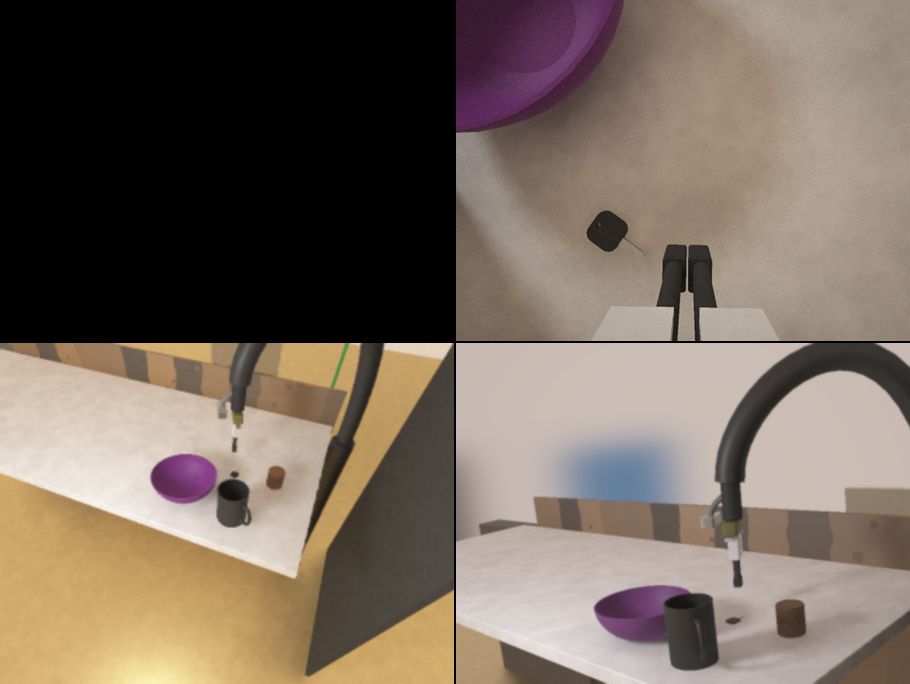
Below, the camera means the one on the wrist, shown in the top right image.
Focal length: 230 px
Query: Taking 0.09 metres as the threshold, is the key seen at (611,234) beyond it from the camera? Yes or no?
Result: Yes
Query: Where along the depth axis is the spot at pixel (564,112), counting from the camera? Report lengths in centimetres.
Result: About 18.7 centimetres from the camera.
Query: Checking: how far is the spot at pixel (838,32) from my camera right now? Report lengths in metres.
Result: Maybe 0.177 metres.
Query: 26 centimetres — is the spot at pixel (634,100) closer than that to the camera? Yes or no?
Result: Yes
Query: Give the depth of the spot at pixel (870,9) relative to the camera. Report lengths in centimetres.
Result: 17.7 centimetres, roughly.
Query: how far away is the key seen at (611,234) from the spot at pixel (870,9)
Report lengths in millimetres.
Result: I'd say 262 millimetres.
